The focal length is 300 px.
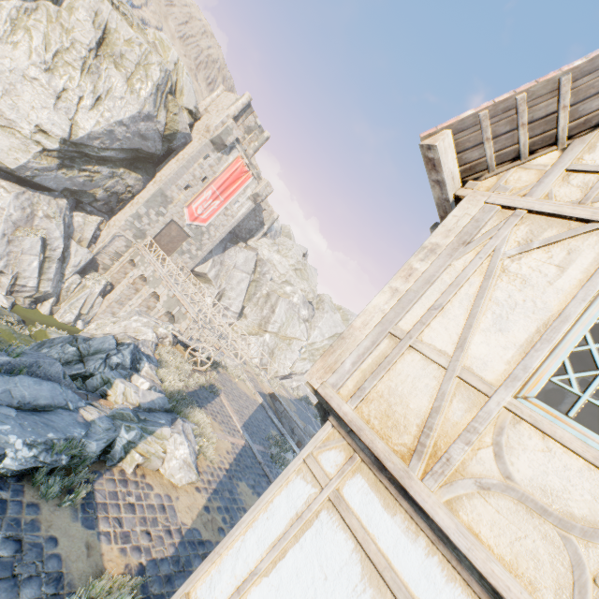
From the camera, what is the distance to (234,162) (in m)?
31.0

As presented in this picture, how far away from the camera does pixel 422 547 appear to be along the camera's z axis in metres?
2.25

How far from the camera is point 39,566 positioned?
12.3 feet

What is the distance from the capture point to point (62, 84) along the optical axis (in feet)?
67.6

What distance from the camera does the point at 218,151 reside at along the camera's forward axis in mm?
29438

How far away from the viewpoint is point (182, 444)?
22.8ft

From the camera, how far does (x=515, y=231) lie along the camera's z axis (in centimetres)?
310

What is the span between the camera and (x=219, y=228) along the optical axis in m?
34.4

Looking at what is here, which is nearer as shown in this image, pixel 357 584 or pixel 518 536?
pixel 518 536

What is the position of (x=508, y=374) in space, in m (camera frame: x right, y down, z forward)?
(1.67, 0.60, 2.38)

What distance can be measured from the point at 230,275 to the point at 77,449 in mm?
34547

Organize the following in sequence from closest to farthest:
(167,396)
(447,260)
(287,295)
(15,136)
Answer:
(447,260), (167,396), (15,136), (287,295)

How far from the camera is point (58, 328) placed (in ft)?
77.3

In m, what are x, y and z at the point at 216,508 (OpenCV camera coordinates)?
(-1.95, 4.94, 7.07)

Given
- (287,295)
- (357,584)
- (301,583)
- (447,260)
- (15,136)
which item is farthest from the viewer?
(287,295)

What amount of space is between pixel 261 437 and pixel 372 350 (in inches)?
445

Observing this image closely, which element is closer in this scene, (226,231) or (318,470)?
(318,470)

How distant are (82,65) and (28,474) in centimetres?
2769

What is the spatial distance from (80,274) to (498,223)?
106 ft

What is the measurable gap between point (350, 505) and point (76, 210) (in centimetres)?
3198

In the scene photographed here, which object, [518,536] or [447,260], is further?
[447,260]

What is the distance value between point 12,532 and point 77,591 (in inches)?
44.4

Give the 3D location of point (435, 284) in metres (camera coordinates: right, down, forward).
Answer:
(1.47, -0.16, 3.23)
